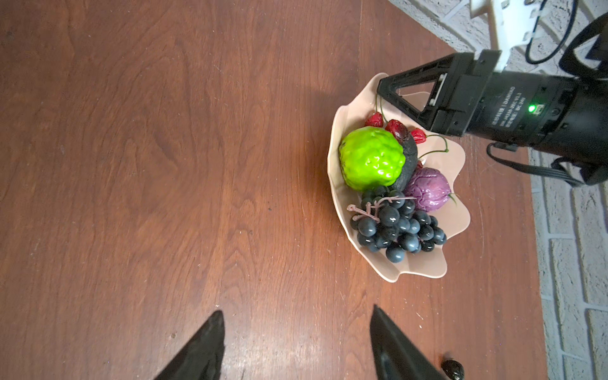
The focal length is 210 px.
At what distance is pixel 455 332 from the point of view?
0.376 meters

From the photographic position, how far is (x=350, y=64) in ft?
1.151

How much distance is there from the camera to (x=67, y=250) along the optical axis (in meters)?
0.185

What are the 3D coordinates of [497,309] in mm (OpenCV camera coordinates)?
(411, 219, 440)

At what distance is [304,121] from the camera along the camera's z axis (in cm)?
29.9

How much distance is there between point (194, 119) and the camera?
241 mm

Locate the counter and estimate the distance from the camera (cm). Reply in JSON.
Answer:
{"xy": [164, 165], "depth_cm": 22.3}

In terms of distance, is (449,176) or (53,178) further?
(449,176)

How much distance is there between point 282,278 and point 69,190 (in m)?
0.220

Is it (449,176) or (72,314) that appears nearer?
(72,314)

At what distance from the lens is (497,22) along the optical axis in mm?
202

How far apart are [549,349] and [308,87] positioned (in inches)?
31.09

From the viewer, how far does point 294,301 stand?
0.859 ft

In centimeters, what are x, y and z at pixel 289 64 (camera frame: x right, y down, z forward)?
(-1.4, -17.4, 30.2)

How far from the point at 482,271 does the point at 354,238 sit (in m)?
0.373

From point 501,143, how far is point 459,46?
1.335 ft

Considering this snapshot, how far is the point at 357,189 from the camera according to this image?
28.2cm

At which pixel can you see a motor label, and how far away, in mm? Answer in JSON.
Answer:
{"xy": [508, 107], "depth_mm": 210}

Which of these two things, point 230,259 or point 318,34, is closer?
point 230,259
